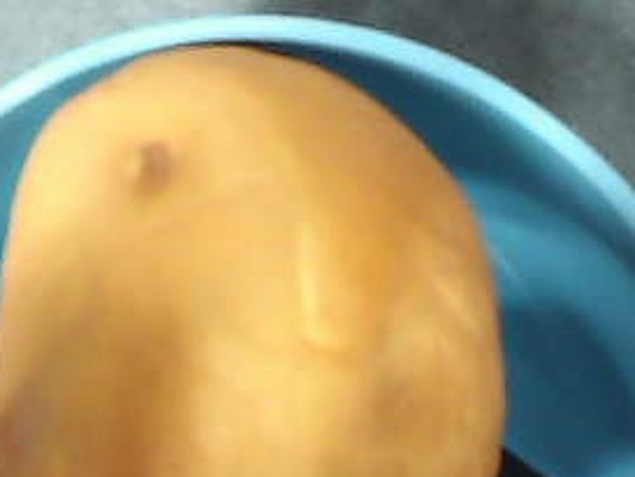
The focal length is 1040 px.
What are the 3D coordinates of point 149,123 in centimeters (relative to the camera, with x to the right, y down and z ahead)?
(-1.6, -1.1, 10.0)

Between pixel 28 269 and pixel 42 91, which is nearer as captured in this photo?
pixel 28 269

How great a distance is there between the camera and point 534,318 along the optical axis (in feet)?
0.57

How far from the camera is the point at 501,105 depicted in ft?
0.43

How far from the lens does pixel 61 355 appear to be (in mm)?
93

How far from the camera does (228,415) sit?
88mm

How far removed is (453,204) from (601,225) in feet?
0.13

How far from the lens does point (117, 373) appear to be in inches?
3.54

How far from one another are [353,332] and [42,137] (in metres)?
0.04

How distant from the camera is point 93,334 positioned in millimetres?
92

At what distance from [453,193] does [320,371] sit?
0.03m

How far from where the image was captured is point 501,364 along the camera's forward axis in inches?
4.32

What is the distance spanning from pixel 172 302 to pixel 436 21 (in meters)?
0.10

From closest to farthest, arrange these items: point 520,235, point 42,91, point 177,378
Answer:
point 177,378, point 42,91, point 520,235

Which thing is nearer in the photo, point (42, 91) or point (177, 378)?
point (177, 378)

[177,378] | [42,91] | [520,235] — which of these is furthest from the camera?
[520,235]

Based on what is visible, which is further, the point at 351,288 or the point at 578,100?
the point at 578,100

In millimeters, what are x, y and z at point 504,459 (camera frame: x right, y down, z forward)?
(22, 26, 124)

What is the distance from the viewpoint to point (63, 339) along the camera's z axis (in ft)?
0.31

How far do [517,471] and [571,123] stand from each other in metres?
0.07

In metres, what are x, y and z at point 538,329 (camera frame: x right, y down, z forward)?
(0.036, 0.015, 0.174)

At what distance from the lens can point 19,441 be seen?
95 millimetres

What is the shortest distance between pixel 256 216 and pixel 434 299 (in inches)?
0.76
